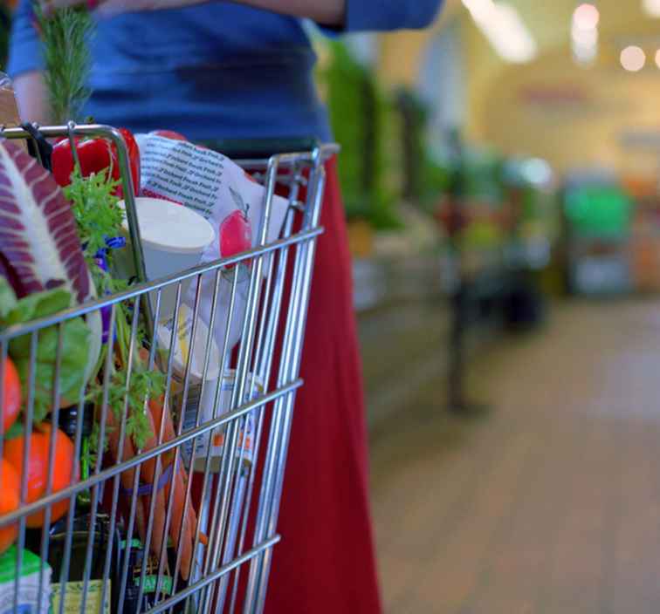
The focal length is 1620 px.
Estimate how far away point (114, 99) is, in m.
2.25
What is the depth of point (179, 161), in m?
1.75
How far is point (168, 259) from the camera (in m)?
1.59
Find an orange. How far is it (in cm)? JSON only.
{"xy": [42, 468], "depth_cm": 141.8}
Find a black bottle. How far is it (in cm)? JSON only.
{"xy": [83, 534], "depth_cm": 160.2}
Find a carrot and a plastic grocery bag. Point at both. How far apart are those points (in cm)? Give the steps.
Carrot: pixel (179, 500), depth ~ 162.9 cm
Plastic grocery bag: pixel (222, 211), depth ~ 174.3 cm
Gap in the image plane ~ 29.9 cm
Depth gap = 174.3 - 162.9 = 11.4 cm
Distance = sqrt(gap in the image plane**2 + depth gap**2) = sqrt(29.9**2 + 11.4**2) = 32.0 cm
